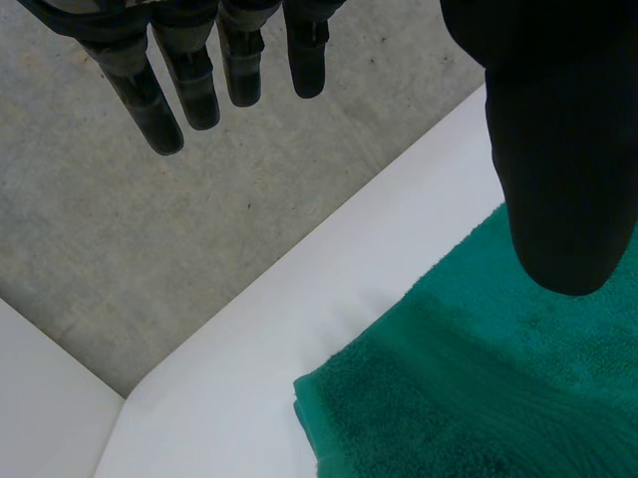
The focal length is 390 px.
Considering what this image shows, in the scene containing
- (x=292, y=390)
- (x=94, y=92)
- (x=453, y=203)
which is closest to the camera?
(x=292, y=390)

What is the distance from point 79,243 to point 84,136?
15.6cm

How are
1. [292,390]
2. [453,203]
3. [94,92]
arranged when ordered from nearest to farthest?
1. [292,390]
2. [453,203]
3. [94,92]

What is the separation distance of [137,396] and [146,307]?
0.438ft

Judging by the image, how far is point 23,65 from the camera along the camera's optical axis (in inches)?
20.63

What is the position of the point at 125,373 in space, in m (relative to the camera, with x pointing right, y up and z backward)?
(-0.315, -0.213, -0.628)

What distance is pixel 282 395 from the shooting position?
0.323 m

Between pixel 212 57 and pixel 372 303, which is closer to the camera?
pixel 372 303

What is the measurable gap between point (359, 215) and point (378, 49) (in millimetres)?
292

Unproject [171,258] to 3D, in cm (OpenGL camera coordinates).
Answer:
(-23.3, -2.5, -61.6)

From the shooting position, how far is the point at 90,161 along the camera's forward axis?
0.564 meters

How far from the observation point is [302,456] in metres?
0.250

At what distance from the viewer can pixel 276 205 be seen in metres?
0.642

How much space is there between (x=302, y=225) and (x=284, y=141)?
13.9cm

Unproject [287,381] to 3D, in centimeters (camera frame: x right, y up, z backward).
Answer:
(-2.8, -12.0, -33.5)

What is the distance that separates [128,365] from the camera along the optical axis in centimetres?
62.8

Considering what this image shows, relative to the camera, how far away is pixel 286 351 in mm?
380

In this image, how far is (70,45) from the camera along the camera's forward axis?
20.98 inches

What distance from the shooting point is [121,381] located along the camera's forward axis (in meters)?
0.627

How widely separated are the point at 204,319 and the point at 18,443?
27.7 centimetres

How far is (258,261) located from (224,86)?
0.278 metres

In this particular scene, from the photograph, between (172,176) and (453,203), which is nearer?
(453,203)
